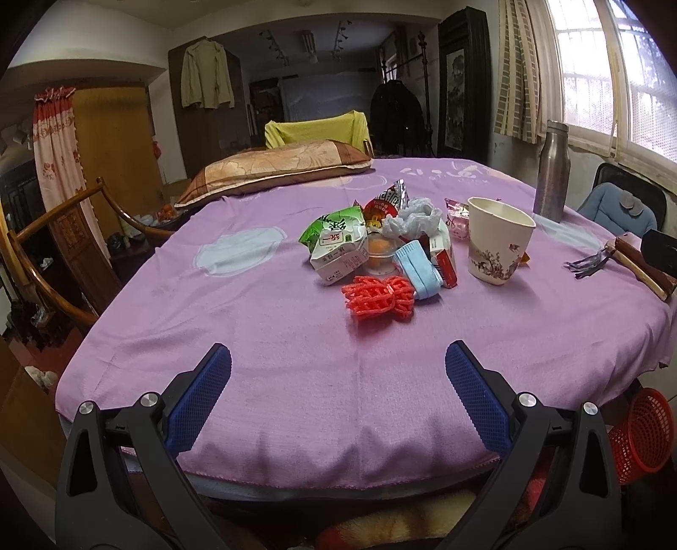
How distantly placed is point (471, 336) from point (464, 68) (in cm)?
210.1

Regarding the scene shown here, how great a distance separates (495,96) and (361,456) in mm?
2110

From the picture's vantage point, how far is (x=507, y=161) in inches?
56.57

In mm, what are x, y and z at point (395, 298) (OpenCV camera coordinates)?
(50, 23, 226)

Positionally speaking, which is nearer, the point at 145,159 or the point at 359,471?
the point at 359,471

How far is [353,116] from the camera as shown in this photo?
4.181 ft

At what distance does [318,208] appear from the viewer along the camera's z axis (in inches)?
19.87

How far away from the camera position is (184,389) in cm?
6.9

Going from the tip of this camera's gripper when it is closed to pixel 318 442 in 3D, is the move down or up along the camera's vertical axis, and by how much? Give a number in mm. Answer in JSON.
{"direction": "down", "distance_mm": 72}

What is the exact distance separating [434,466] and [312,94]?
4829mm

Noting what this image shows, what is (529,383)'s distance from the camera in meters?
0.152

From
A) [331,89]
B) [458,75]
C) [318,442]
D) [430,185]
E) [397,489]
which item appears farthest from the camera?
[331,89]

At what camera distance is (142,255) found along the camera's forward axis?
4.448 feet

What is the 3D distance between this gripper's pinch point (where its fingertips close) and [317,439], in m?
0.073

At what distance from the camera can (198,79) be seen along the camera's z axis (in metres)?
1.562

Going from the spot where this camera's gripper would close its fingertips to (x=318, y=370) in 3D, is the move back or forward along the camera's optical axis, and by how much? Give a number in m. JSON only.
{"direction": "forward", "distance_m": 0.060}

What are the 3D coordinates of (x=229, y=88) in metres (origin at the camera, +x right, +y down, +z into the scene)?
(-0.998, -1.682, 1.793)

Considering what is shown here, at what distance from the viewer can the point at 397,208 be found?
0.325m

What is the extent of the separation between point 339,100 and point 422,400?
4748mm

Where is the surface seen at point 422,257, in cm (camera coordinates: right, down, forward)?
(8.5, -1.5, 25.6)

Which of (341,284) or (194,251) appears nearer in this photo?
(341,284)

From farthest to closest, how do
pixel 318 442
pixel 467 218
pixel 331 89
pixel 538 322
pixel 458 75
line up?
pixel 331 89 > pixel 458 75 > pixel 467 218 > pixel 538 322 > pixel 318 442

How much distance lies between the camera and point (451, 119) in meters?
1.781

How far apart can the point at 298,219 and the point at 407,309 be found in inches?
11.95

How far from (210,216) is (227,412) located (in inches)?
19.34

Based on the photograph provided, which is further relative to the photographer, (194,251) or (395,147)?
(395,147)

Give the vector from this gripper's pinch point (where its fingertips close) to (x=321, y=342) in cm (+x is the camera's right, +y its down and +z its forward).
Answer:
(-1.5, 2.4, 8.6)
